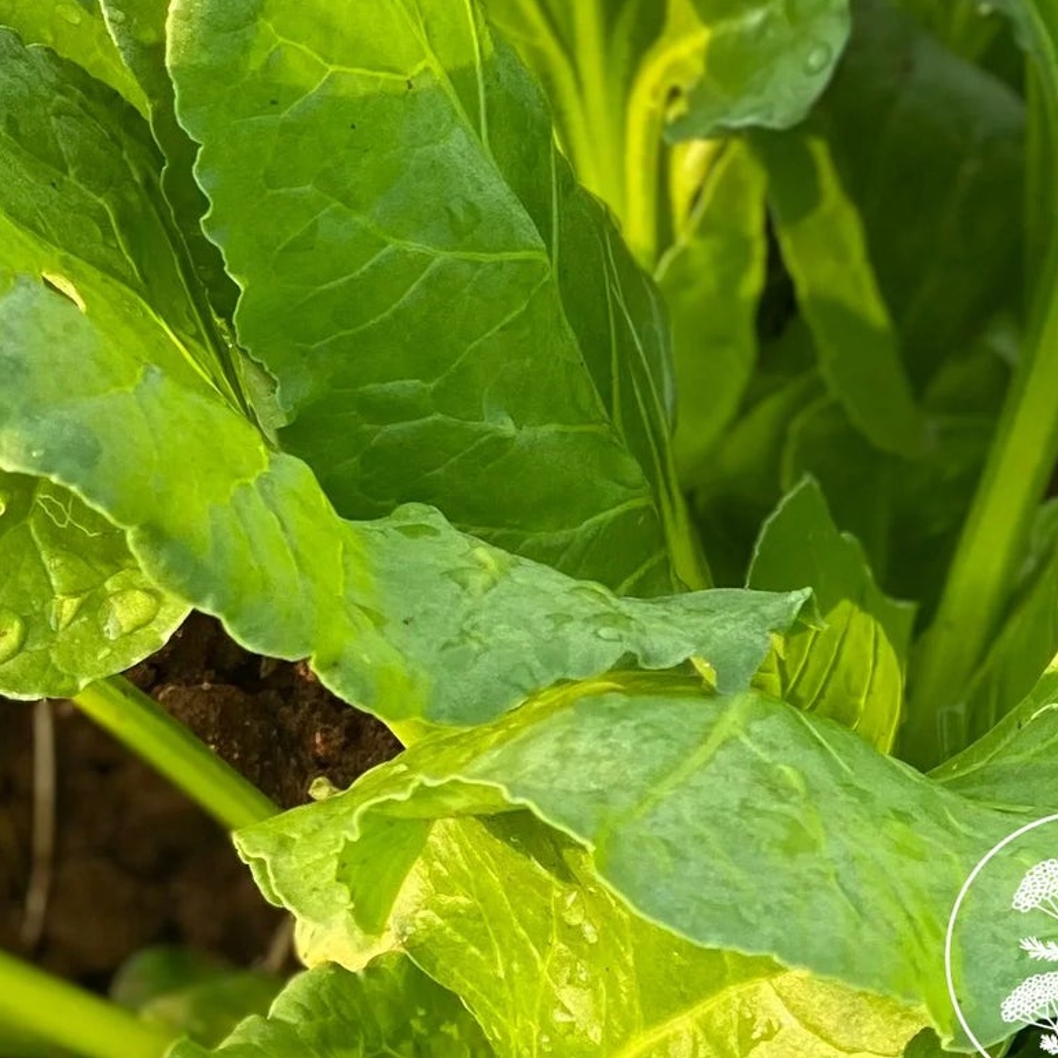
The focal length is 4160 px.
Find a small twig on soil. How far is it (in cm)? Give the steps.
Position in the image: (40, 825)
Edge pixels: (28, 957), (47, 700)
Apparent span = √((47 - 28)² + (957 - 700)²) = 258 px
True span ≈ 3.7 cm
Distance = focal length · true span / apparent span = 4160 · 3.7 / 258 = 59.7 cm
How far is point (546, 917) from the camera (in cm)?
42.7
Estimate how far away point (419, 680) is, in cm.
38.0
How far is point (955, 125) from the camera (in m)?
0.571
